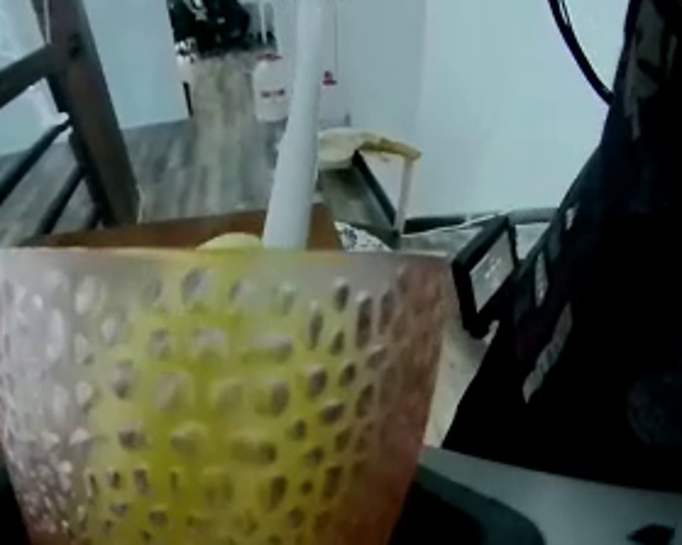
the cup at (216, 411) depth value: 5.1 centimeters
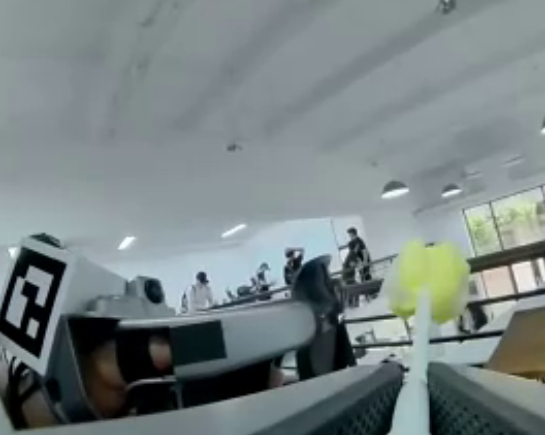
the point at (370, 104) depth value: 500.5 centimeters
